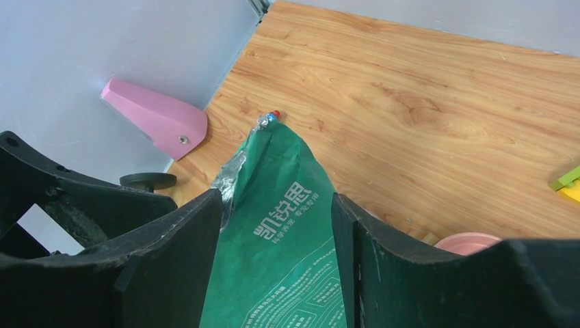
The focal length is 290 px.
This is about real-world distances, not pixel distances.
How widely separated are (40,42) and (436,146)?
0.648m

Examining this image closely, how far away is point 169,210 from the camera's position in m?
0.226

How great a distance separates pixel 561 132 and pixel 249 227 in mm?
463

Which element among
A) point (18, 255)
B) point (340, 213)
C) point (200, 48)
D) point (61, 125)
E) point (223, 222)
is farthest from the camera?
point (200, 48)

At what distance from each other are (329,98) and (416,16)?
0.204 metres

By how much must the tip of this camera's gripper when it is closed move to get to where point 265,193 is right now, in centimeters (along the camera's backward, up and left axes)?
(-0.2, 0.2, 0.5)

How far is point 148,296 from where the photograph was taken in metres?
0.072

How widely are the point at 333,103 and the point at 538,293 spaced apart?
541 mm

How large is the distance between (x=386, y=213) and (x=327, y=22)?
0.417 meters

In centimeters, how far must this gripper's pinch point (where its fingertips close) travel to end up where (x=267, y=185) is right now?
0.8

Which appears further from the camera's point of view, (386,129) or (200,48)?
(200,48)

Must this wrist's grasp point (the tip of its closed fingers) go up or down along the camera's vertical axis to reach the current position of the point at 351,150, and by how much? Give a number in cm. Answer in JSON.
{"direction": "up", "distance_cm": 3.8}

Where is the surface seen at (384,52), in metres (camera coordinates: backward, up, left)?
(-0.541, 0.204, -0.181)

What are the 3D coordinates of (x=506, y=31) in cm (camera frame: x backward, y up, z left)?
(-43.7, 19.8, -33.1)

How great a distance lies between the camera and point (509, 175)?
0.402 m

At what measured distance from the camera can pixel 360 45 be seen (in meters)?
0.569

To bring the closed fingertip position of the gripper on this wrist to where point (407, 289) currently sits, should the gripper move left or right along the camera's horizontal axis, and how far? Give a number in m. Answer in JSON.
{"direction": "right", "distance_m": 0.028}

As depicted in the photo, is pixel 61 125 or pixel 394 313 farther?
pixel 61 125

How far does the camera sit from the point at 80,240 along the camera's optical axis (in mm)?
218

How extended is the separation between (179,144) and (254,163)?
54.1 centimetres

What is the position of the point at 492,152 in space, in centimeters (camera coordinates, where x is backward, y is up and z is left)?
(-41.8, 1.5, -29.7)

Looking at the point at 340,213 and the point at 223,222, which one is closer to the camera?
the point at 340,213

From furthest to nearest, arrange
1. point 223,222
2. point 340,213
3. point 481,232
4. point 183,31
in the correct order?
point 183,31 → point 481,232 → point 223,222 → point 340,213

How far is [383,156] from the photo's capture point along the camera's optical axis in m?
0.483

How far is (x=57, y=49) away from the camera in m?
0.482

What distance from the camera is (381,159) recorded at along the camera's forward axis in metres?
0.482

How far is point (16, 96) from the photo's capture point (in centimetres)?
47.0
